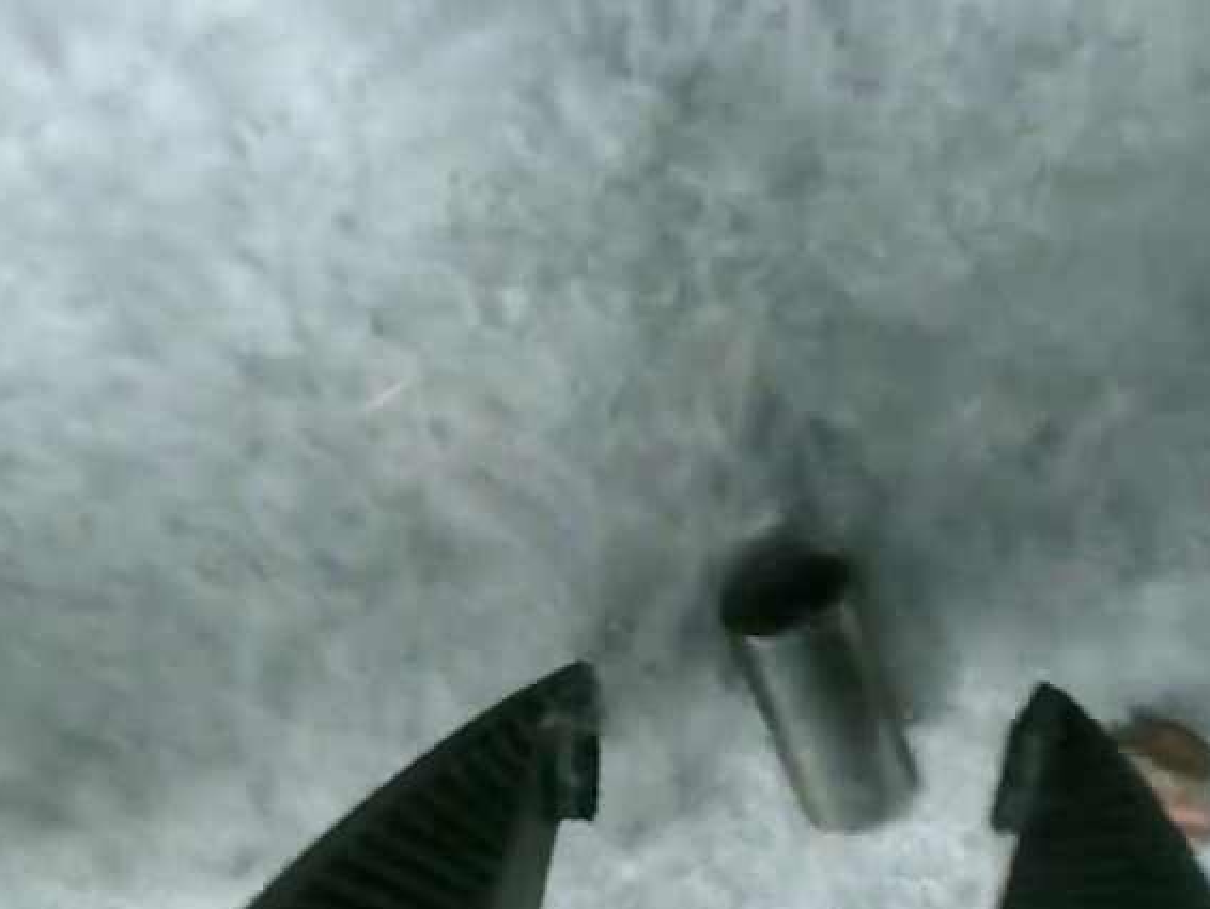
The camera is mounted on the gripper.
The loose sleeve has a width of 20 millimetres.
From the viewpoint of this photo, the loose sleeve is 131 millimetres away.
